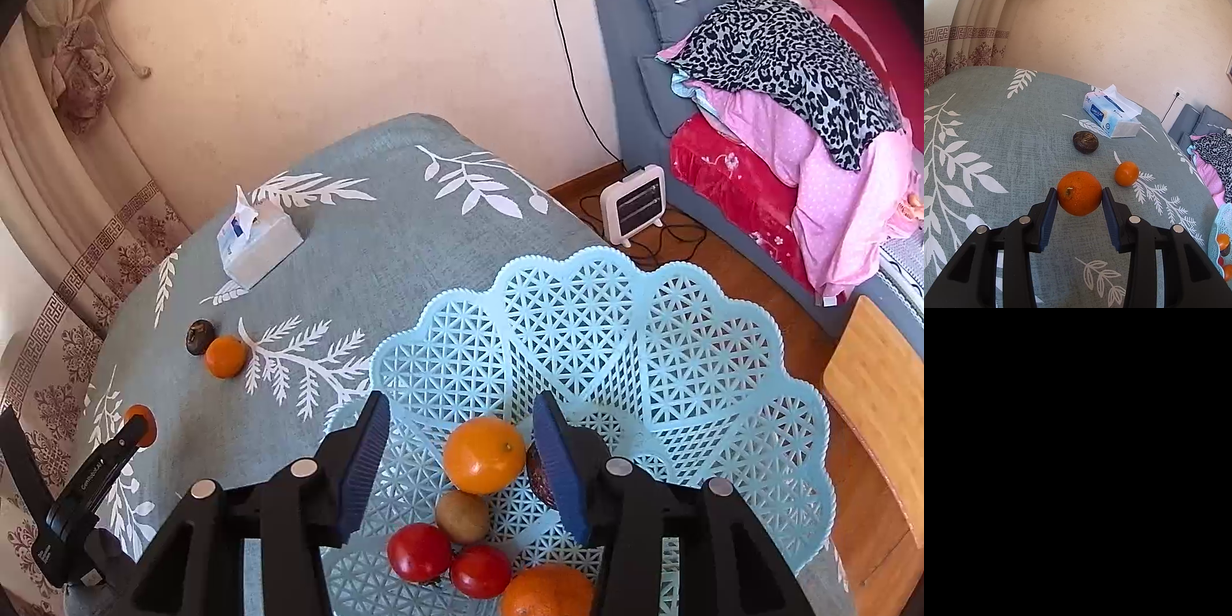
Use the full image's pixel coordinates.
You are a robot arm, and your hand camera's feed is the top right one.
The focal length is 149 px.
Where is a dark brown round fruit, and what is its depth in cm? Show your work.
Pixel: (1085, 142)
Endpoints: (1074, 134), (1095, 150)
Size in the image = sqrt((1095 - 1074)**2 + (150 - 134)**2) = 26 px
True size ~ 4.4 cm
Distance = focal length * true size / size in the image = 149 * 4.4 / 26 = 25.2 cm
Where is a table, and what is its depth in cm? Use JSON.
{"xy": [989, 129], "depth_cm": 20.1}
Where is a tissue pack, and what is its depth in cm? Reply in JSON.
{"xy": [1111, 115], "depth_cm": 29.0}
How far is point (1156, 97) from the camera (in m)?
1.166
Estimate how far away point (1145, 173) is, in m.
0.262
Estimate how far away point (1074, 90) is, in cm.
40.2
